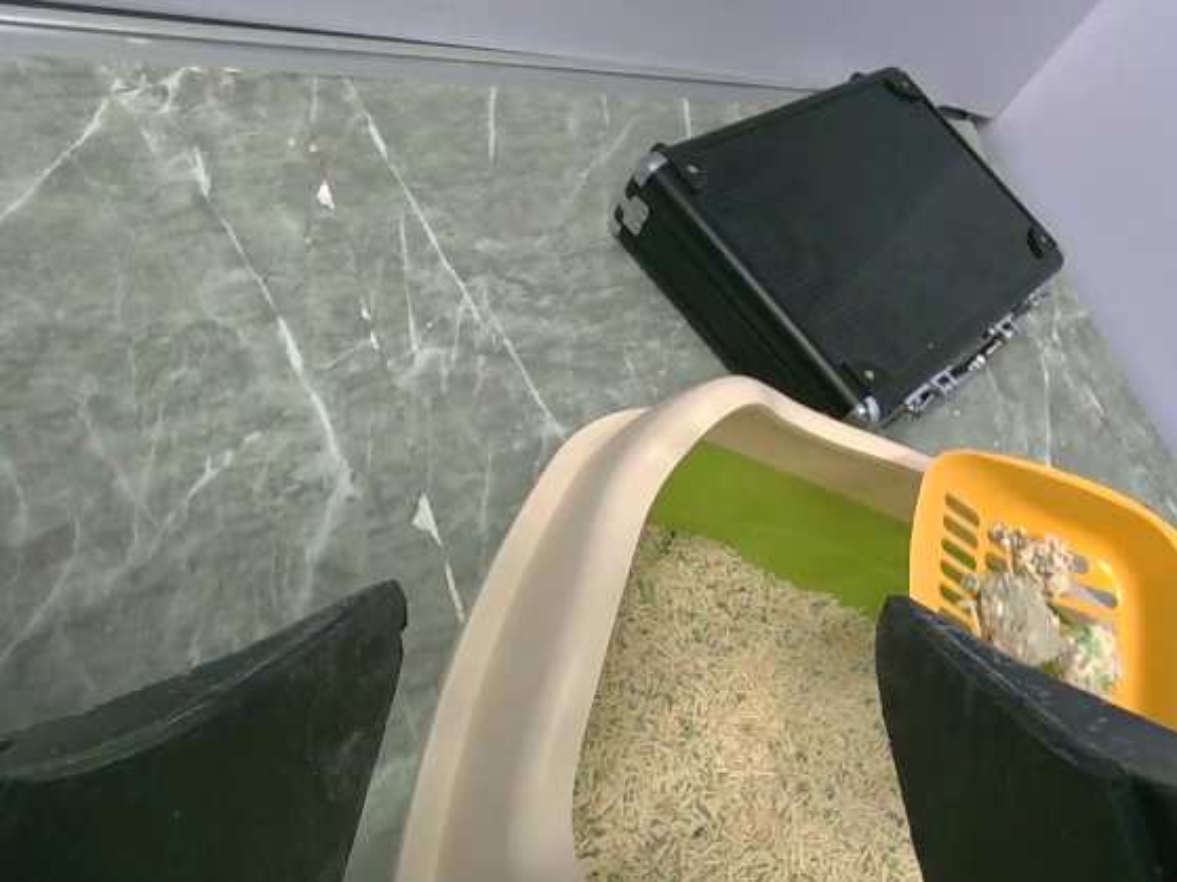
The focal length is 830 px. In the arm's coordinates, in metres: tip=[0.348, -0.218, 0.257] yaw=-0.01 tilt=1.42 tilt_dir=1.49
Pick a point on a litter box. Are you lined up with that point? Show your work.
Litter box: at (502, 718)
Spot straight below the gripper: (480, 757)
Gap right in the picture ≈ 0.005 m
Gap up in the picture ≈ 0.012 m
Picture right, in the arm's axes = (cos(yaw), sin(yaw)) = (cos(-0.01), sin(-0.01)) = (1.000, -0.010)
Picture up, in the arm's axes = (-sin(yaw), cos(yaw)) = (0.010, 1.000)
Move = gap right × picture right + gap up × picture up = 0.005 × (1.000, -0.010) + 0.012 × (0.010, 1.000) = (0.005, 0.012) m
Target = tip + move = (0.348, -0.218) + (0.005, 0.012) = (0.353, -0.206) m
Length of the move = √(0.005² + 0.012²) = 0.013 m
Lined up (within 0.02 m)? 0.013 < 0.02, so yes
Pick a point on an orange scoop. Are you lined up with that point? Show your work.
Orange scoop: at (1169, 611)
Spot straight below the gripper: (480, 757)
Gap right in the picture ≈ 0.213 m
Gap up in the picture ≈ 0.055 m
Picture right, in the arm's axes = (cos(yaw), sin(yaw)) = (cos(-0.01), sin(-0.01)) = (1.000, -0.010)
Picture up, in the arm's axes = (-sin(yaw), cos(yaw)) = (0.010, 1.000)
Move = gap right × picture right + gap up × picture up = 0.213 × (1.000, -0.010) + 0.055 × (0.010, 1.000) = (0.214, 0.053) m
Target = tip + move = (0.348, -0.218) + (0.214, 0.053) = (0.562, -0.165) m
Length of the move = √(0.214² + 0.053²) = 0.220 m
Lined up (within 0.02 m)? 0.220 ≥ 0.02, so no
